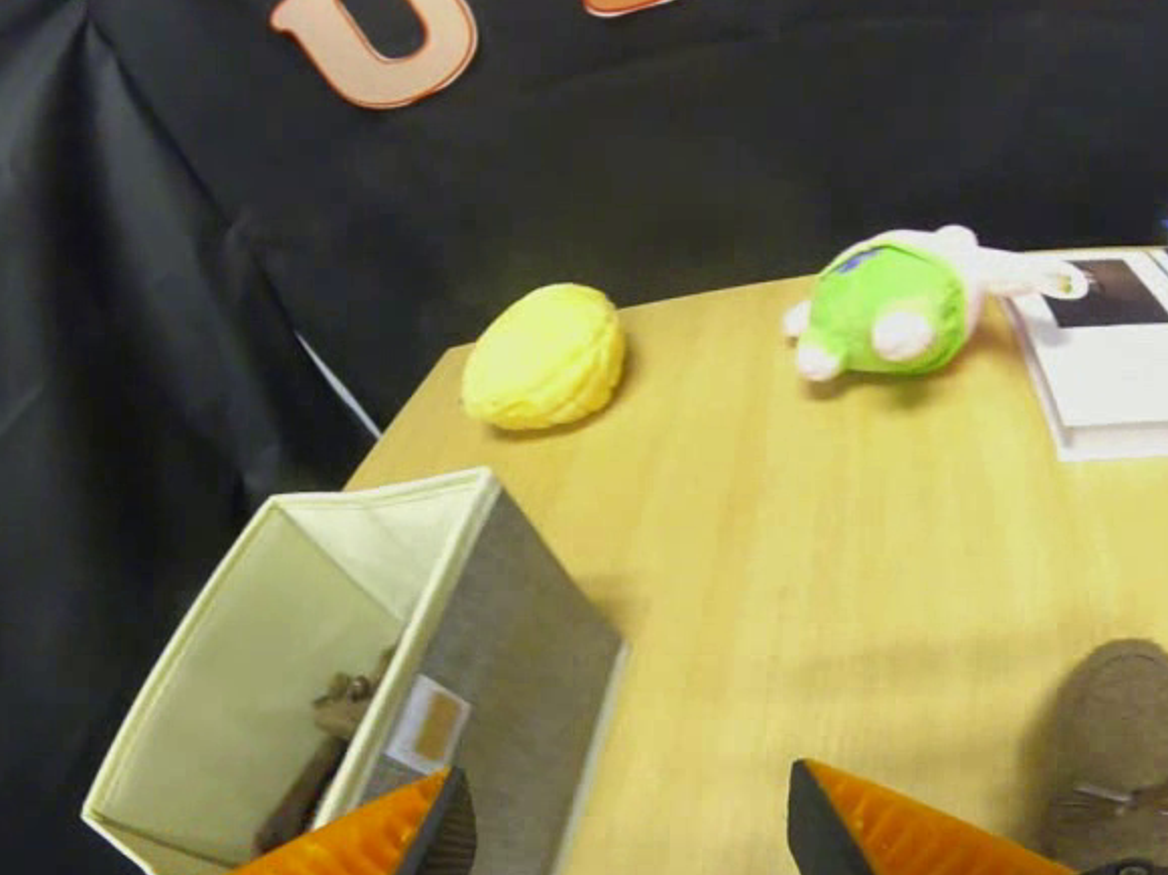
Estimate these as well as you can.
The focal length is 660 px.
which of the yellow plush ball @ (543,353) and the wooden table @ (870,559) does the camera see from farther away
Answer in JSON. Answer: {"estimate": "yellow plush ball"}
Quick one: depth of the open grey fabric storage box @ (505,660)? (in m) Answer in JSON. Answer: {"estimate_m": 0.298}
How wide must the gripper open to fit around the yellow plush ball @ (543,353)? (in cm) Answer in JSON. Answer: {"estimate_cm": 14.9}
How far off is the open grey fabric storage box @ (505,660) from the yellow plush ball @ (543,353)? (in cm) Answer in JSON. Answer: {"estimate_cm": 36.0}
